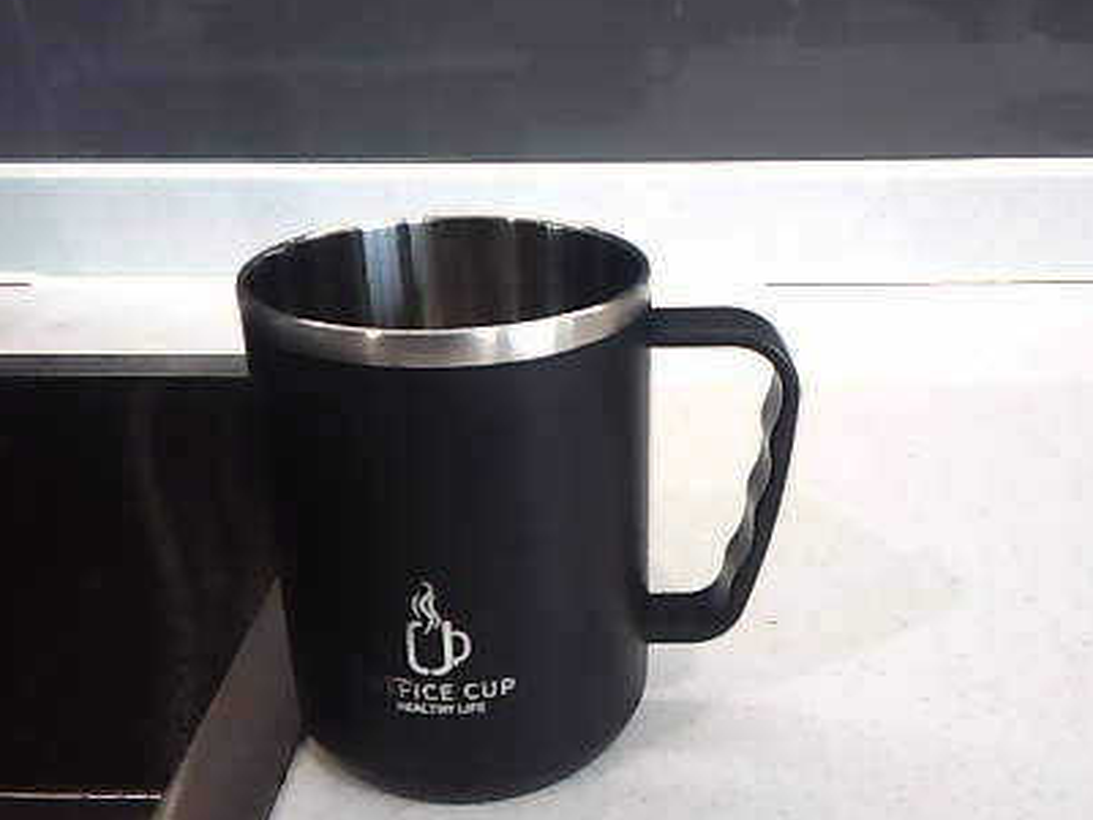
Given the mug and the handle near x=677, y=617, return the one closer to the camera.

Comparing the mug with the handle near x=677, y=617, the nearer to the camera is the mug.

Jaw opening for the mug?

The mug is roughly 10.8 centimetres across.

